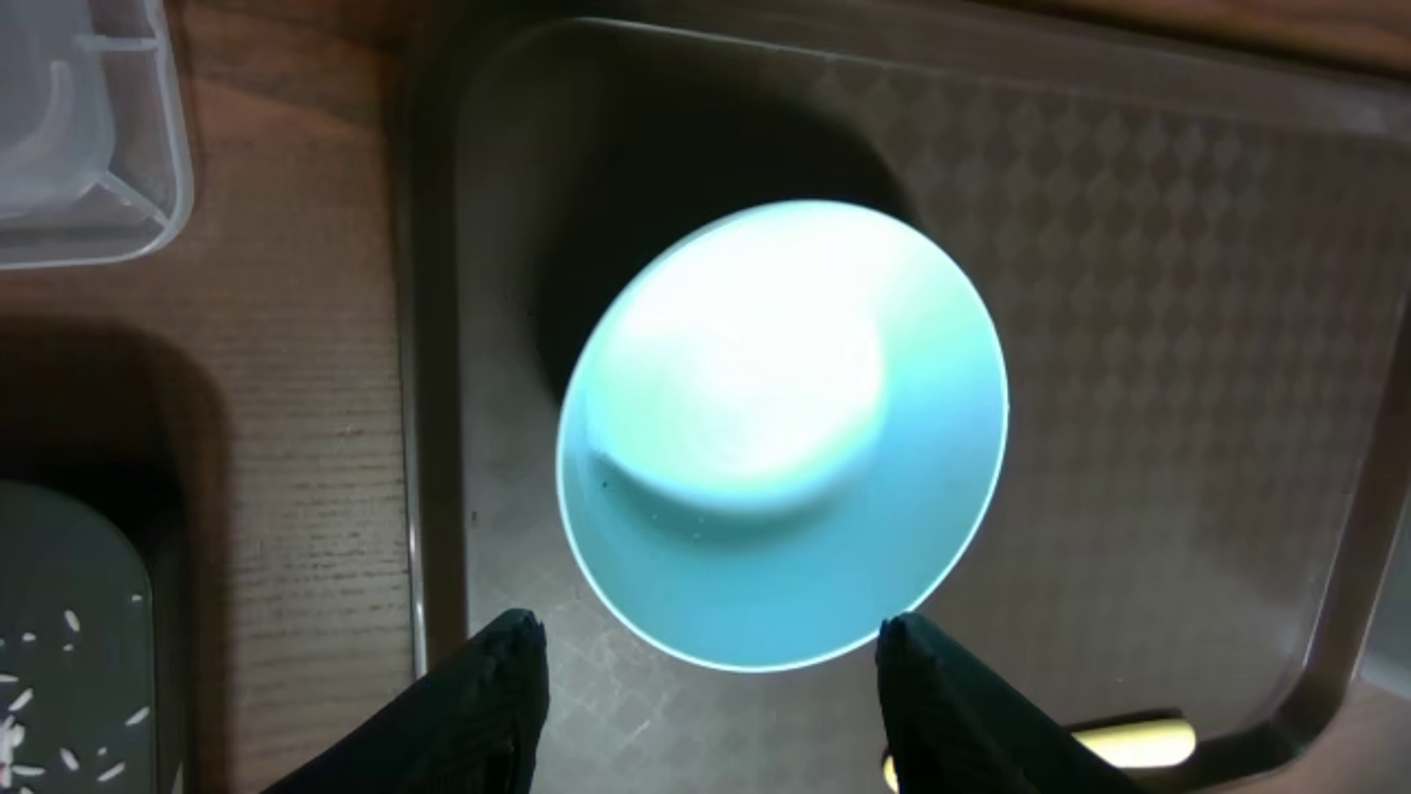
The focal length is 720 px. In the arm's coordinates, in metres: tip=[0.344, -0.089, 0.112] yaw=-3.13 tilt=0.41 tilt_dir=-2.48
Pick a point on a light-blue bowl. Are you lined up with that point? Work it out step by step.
Light-blue bowl: pixel (785, 420)
Going straight down, the gripper lands at: (587, 453)
Offset right in the image ≈ 0.065 m
Offset up in the image ≈ -0.001 m
Image right, in the arm's axes = (cos(yaw), sin(yaw)) = (cos(-3.13), sin(-3.13)) = (-1.000, -0.012)
Image up, in the arm's axes = (-sin(yaw), cos(yaw)) = (0.012, -1.000)
Move = offset right × image right + offset up × image up = 0.065 × (-1.000, -0.012) + (-0.001) × (0.012, -1.000) = (-0.065, 0.000) m
Goal = tip + move = (0.344, -0.089) + (-0.065, 0.000) = (0.279, -0.089) m
Length of the move = √((-0.065)² + 0.000²) = 0.065 m
Lined up (within 0.02 m)? 0.065 ≥ 0.02, so no
